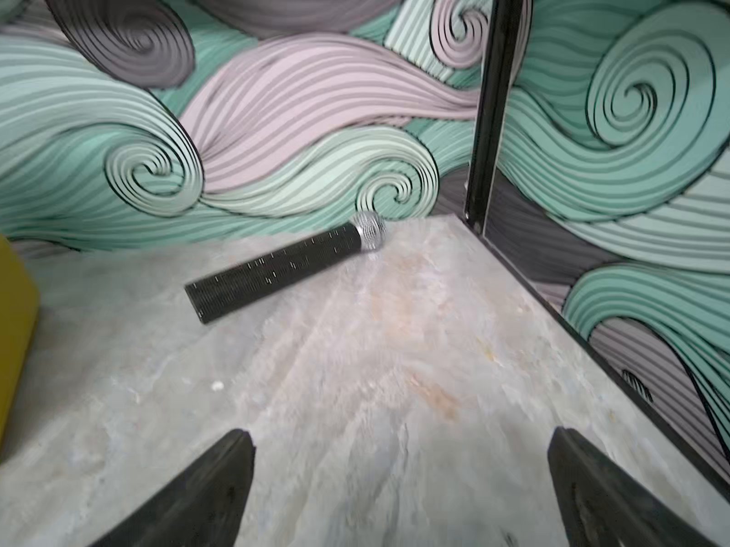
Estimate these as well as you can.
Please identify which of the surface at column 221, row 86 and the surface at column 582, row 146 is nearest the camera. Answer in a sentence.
The closer one is the surface at column 582, row 146.
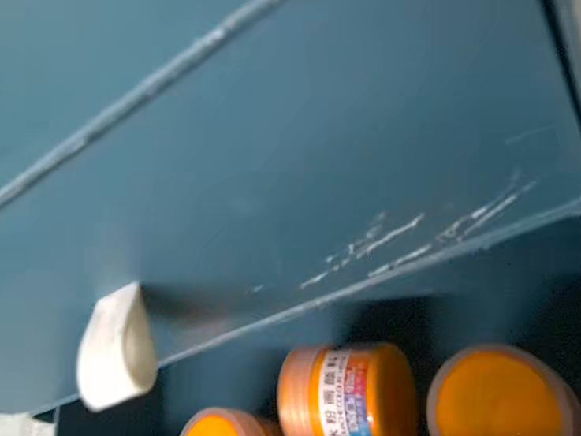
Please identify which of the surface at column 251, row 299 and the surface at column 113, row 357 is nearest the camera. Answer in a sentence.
The closer one is the surface at column 113, row 357.
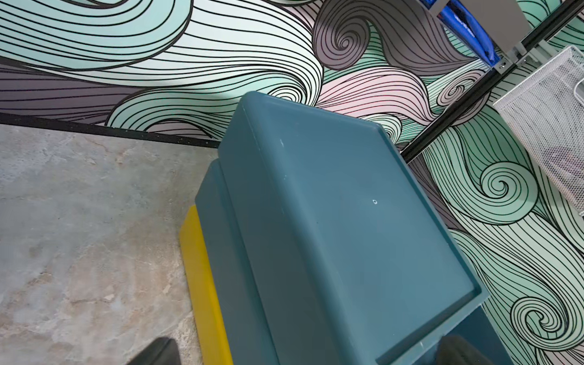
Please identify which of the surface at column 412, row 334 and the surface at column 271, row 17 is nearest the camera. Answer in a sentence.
The closer one is the surface at column 412, row 334.
